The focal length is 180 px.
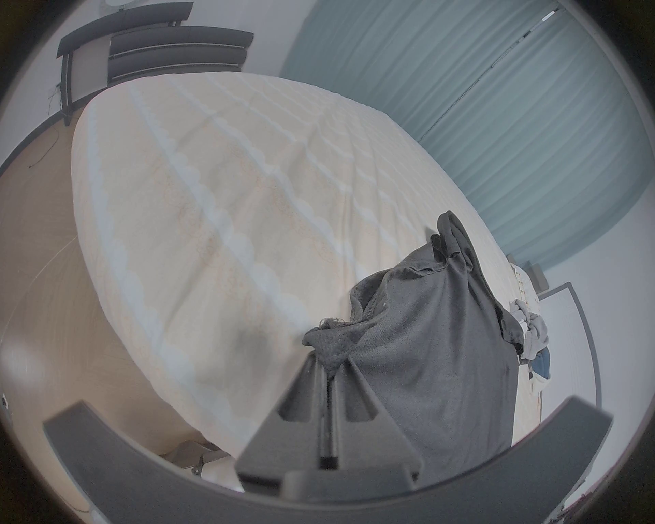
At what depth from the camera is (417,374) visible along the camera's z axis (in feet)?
0.432

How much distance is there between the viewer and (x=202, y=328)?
85mm

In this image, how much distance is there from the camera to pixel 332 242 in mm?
162

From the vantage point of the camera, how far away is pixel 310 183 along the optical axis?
0.605 ft

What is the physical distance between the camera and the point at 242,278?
109 mm

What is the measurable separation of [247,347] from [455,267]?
300 mm

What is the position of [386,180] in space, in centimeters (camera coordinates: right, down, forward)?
(10.6, -14.4, 28.9)

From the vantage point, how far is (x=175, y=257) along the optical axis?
0.091m

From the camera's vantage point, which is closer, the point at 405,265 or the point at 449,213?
the point at 405,265

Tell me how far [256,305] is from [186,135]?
189 millimetres

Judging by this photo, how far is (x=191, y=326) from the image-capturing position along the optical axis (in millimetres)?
82

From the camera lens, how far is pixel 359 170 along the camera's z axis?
255 millimetres

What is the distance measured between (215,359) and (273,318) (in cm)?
4.3

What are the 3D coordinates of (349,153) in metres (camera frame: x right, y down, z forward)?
(0.039, -0.183, 0.269)

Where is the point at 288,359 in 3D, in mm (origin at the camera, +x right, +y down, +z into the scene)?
(-24, 62, 101)

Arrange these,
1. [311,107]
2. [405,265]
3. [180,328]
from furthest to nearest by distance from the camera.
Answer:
[311,107] > [405,265] > [180,328]

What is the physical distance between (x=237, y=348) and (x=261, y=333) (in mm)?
17

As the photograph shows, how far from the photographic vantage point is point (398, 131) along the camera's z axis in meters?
0.752

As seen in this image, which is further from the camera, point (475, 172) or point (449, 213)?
point (475, 172)

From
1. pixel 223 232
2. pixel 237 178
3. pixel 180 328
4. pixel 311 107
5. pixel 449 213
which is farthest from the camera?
pixel 311 107

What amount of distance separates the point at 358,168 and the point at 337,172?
0.188ft

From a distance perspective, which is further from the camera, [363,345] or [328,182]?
[328,182]
